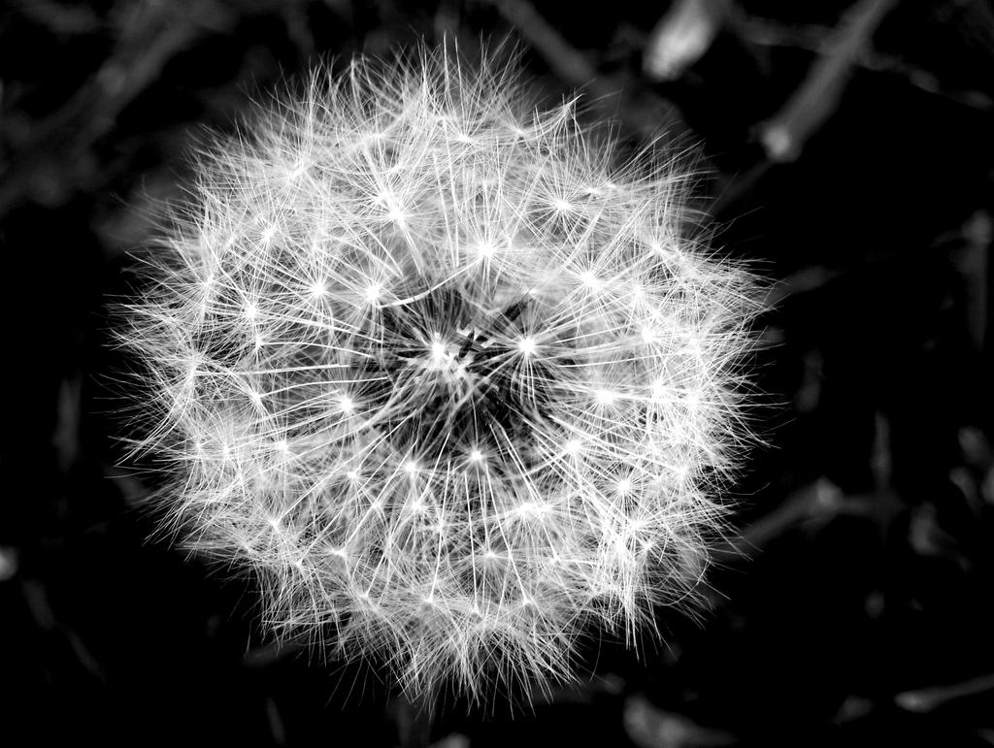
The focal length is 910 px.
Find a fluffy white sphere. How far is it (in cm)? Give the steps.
Position in the image: (441, 375)
Opposite edges: (251, 127), (639, 624)
Size in pixels = √((639 − 251)² + (624 − 127)²) = 631 px
True size ≈ 4.2 cm
Distance from the camera = focal length × true size ÷ size in pixels = 910 × 4.2 ÷ 631 = 6.1 cm
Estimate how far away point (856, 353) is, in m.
0.074
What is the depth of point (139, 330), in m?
0.063
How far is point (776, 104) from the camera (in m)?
0.075
